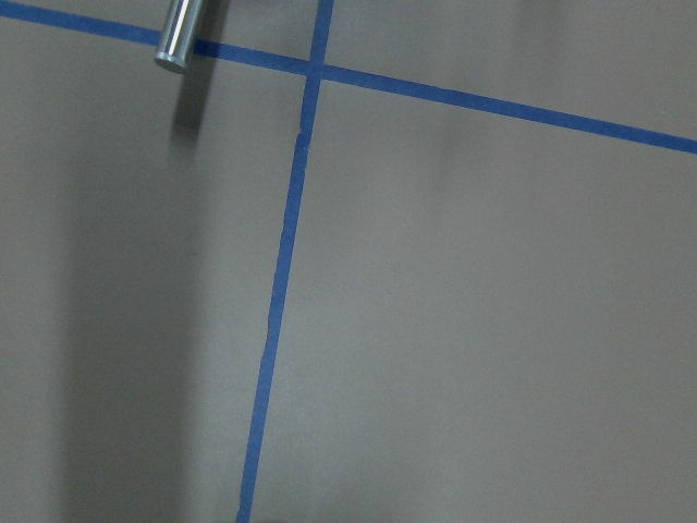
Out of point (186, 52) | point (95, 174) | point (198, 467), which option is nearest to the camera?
point (186, 52)

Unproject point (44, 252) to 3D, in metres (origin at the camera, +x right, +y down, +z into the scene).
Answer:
(-0.206, -0.005, 0.340)

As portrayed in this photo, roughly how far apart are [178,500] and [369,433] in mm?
147

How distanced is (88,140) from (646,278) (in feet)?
1.365

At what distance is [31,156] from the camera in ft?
1.092

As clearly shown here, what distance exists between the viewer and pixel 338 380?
0.370 metres

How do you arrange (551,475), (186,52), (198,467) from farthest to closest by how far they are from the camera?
(551,475) > (198,467) > (186,52)

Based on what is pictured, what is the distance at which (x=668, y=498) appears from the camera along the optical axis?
408 mm

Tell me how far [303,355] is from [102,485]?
17.0 centimetres

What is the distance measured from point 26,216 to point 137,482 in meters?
0.201

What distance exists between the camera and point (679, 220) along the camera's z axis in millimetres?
385

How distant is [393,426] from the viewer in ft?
1.239

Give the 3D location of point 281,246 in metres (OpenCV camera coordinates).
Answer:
(-0.048, -0.009, 0.356)

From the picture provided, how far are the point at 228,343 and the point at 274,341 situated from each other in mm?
33

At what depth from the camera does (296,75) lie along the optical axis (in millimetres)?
345

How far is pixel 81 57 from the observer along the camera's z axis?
0.330m

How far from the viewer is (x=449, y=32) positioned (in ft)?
1.156

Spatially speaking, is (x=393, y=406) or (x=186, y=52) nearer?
(x=186, y=52)

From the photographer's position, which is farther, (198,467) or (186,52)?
(198,467)

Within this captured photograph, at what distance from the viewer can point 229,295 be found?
35.5 centimetres

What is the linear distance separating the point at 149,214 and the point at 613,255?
1.116ft

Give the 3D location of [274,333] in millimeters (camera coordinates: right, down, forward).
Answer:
(-54, 53, 362)
